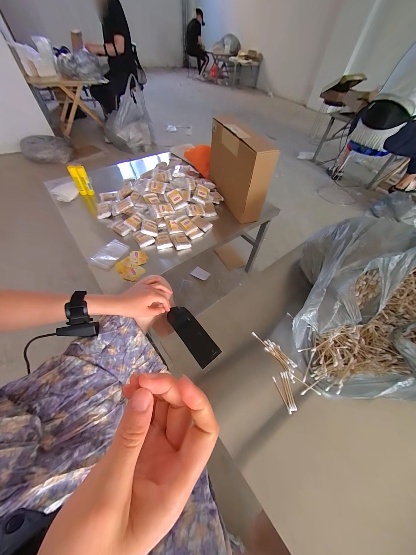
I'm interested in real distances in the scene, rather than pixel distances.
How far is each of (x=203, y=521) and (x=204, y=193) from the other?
2.851 feet

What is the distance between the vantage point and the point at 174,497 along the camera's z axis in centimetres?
10.8

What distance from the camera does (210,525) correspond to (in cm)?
27.9

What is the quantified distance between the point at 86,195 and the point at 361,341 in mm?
1117

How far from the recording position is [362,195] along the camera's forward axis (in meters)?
1.957

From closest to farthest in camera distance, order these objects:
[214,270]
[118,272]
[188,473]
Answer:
1. [188,473]
2. [118,272]
3. [214,270]

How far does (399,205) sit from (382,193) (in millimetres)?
542

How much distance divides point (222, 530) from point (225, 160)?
991 mm

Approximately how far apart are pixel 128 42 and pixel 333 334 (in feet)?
9.218

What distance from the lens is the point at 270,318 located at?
73.7 cm

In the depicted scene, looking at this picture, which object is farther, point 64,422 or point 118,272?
point 118,272

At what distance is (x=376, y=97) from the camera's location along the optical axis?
134.7 centimetres

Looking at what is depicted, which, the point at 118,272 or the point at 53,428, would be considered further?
the point at 118,272

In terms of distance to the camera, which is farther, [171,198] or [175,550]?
[171,198]

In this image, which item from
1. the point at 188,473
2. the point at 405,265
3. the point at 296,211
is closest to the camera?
the point at 188,473

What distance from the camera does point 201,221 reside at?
70.7 cm

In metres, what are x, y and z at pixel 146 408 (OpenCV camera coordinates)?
(-0.044, 0.093, 0.128)

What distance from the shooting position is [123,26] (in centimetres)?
160.6

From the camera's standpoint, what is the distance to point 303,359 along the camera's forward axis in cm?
44.0

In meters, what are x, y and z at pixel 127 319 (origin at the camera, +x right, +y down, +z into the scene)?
(-0.189, 0.099, 0.424)

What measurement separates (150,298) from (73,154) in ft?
8.084

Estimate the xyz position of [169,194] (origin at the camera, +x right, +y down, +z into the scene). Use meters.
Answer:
(-0.151, -0.322, 0.704)

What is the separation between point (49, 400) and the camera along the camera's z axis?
308 mm
